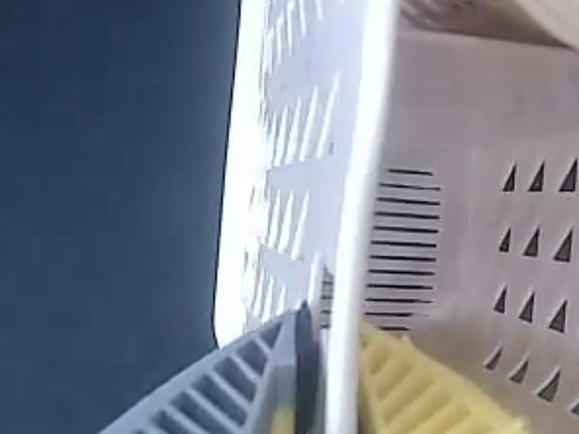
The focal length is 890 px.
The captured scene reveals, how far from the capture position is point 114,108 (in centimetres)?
33.6

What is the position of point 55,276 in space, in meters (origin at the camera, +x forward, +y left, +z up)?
(0.353, 0.088, -0.022)

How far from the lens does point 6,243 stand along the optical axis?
0.364 m

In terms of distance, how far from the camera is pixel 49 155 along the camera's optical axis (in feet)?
1.154

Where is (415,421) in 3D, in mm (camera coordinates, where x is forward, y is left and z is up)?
(107, -15, -25)

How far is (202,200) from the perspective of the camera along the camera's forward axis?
0.320 meters

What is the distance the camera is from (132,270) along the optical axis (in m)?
0.336

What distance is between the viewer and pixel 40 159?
354mm

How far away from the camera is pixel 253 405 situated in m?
0.109

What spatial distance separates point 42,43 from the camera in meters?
0.352

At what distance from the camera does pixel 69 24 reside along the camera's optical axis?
34.5cm
